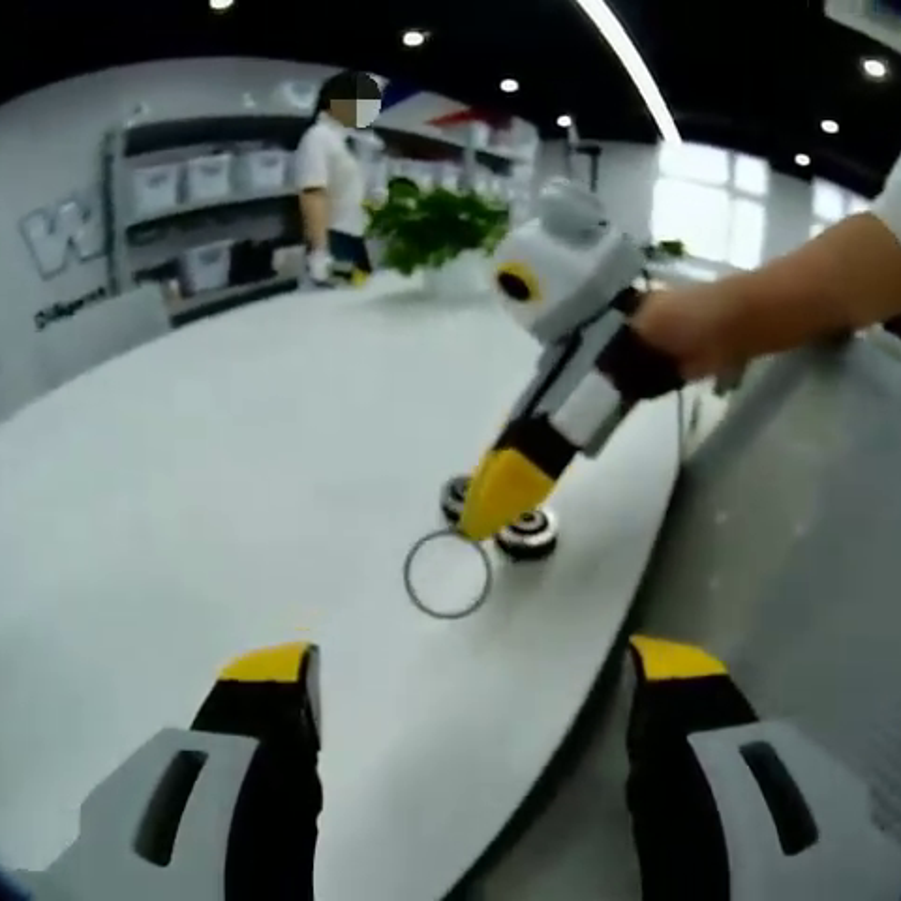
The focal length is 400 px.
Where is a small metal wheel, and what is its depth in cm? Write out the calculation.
Location: (530, 539)
Edge pixels: (508, 555), (557, 519)
Size in pixels = √((557 − 508)² + (555 − 519)²) = 61 px
True size ≈ 4.0 cm
Distance from the camera = focal length × true size ÷ size in pixels = 400 × 4.0 ÷ 61 = 26.2 cm
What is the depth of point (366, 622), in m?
0.211
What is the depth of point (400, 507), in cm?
29.4
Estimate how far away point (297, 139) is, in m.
1.881
